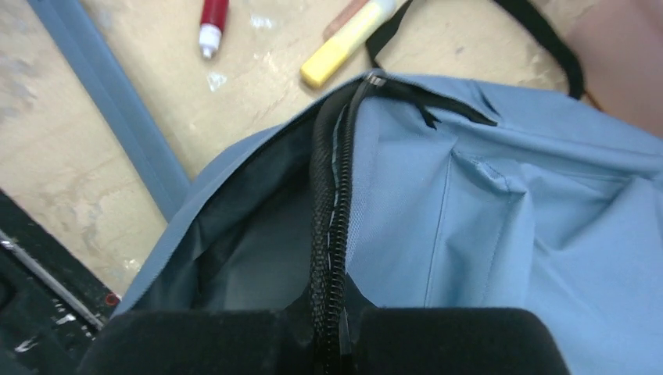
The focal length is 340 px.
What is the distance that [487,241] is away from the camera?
0.225 metres

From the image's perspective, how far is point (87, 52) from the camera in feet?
0.905

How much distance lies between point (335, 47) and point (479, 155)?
0.156 metres

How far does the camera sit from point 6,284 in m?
0.249

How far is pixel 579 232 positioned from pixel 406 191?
0.142m

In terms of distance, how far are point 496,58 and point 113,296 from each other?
1.335 feet

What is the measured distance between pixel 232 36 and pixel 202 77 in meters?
0.048

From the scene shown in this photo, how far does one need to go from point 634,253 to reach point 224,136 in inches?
13.18

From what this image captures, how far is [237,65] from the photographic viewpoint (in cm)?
30.1

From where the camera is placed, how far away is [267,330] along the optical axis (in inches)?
1.27

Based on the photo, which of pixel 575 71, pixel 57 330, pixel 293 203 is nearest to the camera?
pixel 293 203

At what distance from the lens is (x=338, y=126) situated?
125mm

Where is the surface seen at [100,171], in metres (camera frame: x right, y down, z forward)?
(-0.194, -0.017, 0.274)

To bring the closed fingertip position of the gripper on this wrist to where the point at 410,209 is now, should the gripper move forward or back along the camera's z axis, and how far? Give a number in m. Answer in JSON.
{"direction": "forward", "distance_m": 0.075}

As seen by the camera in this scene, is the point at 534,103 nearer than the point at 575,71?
Yes

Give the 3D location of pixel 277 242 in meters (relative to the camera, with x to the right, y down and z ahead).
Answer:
(-0.040, 0.034, 0.224)

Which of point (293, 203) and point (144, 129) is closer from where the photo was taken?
point (293, 203)

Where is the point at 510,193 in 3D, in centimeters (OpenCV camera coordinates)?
(11.9, 0.1, 23.2)

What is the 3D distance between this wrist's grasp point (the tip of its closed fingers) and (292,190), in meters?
0.092

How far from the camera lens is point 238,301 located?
0.718 ft

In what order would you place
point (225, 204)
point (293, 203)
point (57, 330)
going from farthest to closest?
point (57, 330) > point (293, 203) > point (225, 204)

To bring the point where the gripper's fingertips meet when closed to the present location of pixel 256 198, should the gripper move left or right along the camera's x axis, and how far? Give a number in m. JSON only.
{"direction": "left", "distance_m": 0.045}

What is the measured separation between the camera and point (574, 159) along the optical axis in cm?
25.2

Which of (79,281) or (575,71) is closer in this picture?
(79,281)

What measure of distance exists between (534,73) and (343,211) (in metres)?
0.336

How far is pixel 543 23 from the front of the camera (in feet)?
1.123

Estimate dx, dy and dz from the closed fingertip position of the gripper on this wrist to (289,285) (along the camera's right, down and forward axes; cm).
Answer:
(-2.9, 2.5, 7.5)
